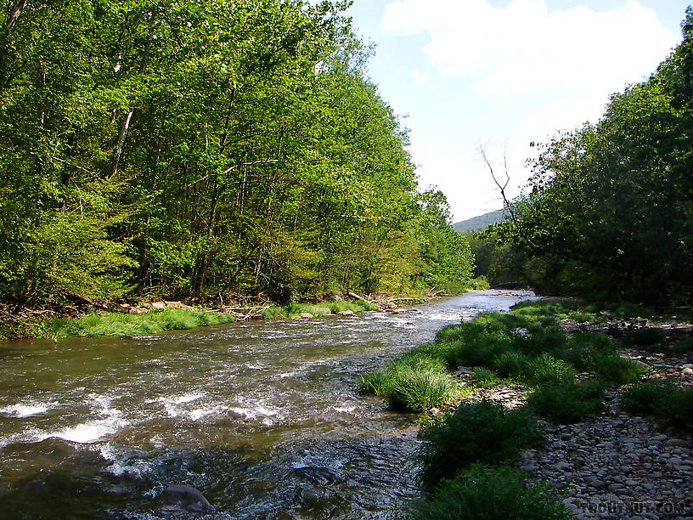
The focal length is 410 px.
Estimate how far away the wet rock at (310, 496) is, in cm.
466.0
